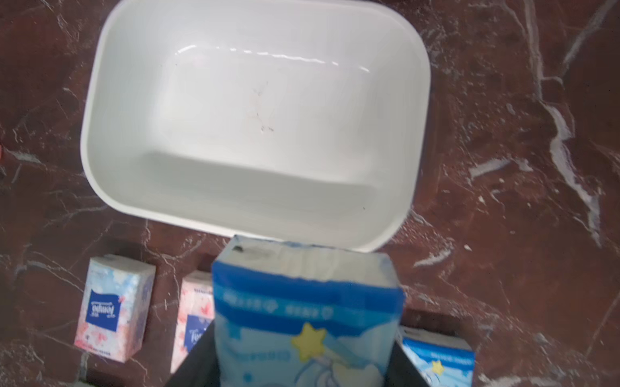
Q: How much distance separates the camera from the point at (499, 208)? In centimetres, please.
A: ~24.2 cm
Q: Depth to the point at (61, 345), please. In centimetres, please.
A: ~26.7 cm
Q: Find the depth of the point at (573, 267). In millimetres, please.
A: ~240 mm
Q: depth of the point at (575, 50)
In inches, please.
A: ~9.3 in
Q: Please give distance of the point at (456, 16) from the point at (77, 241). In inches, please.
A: ~16.4 in
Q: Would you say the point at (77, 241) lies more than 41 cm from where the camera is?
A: no
